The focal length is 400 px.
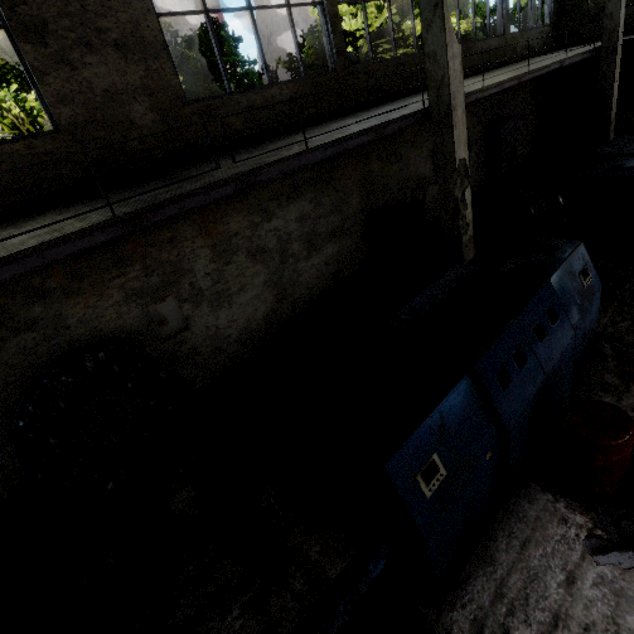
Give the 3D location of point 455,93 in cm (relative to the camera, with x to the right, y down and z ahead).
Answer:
(246, -397, 674)

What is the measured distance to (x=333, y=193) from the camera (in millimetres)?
9388

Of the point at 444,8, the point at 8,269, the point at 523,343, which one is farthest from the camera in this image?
the point at 444,8

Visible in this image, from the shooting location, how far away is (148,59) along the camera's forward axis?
6252 millimetres

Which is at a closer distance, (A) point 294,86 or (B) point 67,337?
(B) point 67,337

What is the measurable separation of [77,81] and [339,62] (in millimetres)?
5329

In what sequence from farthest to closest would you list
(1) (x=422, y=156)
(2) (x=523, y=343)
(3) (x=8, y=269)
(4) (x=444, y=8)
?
1. (1) (x=422, y=156)
2. (4) (x=444, y=8)
3. (2) (x=523, y=343)
4. (3) (x=8, y=269)

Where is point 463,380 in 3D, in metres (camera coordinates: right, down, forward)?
(1.59, 0.67, 4.31)

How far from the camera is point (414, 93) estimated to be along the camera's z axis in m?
10.4

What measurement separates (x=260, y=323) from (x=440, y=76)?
19.5 ft

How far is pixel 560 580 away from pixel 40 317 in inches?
291

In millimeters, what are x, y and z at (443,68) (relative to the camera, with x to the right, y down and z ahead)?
(2169, -4282, 6522)

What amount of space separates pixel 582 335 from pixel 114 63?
327 inches

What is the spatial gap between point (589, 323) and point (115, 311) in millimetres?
7750

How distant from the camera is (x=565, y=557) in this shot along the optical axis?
4.23m

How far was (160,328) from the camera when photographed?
24.6 feet

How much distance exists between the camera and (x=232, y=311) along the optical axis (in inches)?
331

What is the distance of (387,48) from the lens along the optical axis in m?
16.5

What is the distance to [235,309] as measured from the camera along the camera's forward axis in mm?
8440

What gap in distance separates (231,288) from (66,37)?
457 centimetres

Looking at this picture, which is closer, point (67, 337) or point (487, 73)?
point (67, 337)

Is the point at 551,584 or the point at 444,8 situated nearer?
the point at 551,584

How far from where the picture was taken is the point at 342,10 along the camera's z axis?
1536 cm
